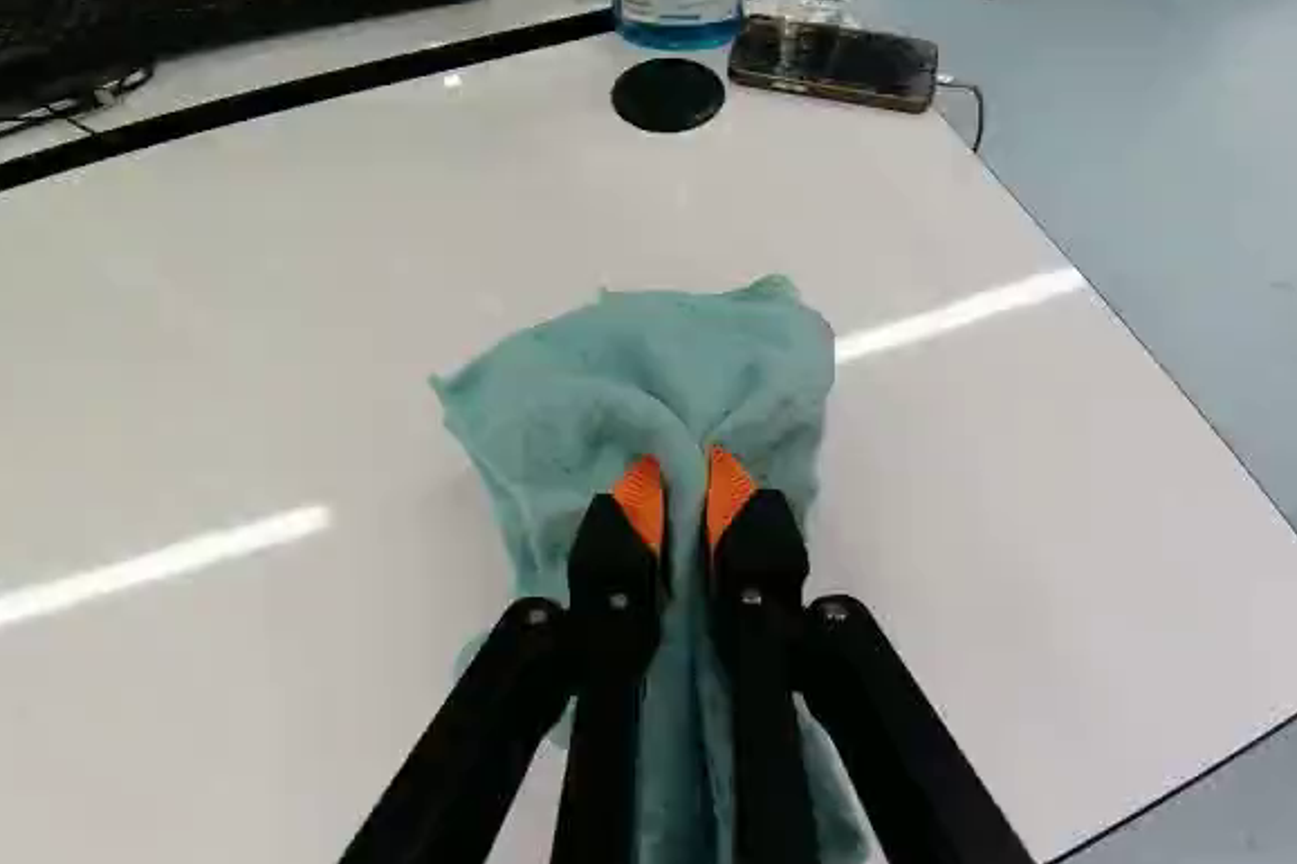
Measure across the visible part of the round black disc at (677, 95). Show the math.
Real size ~ 8.7 cm
Edge pixels: (613, 95), (723, 95)
Apparent size = 723 - 613 = 110 px
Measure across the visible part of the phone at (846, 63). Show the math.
Real size ~ 16.0 cm
Edge pixels: (734, 45), (933, 78)
Apparent size = sqrt((933 - 734)**2 + (78 - 45)**2) = 202 px
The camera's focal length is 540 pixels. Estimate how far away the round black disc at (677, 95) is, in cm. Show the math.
Depth = focal length * real size / apparent size = 540 * 8.7 / 110 = 42.7 cm
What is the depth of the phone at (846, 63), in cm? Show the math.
Depth = focal length * real size / apparent size = 540 * 16.0 / 202 = 42.8 cm
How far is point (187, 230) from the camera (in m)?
0.36
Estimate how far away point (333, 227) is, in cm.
36.6
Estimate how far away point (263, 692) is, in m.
0.24
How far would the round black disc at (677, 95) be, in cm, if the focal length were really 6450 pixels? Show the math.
Depth = focal length * real size / apparent size = 6450 * 8.7 / 110 = 510.1 cm
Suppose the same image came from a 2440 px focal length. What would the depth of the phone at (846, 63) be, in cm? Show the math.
Depth = focal length * real size / apparent size = 2440 * 16.0 / 202 = 193.3 cm
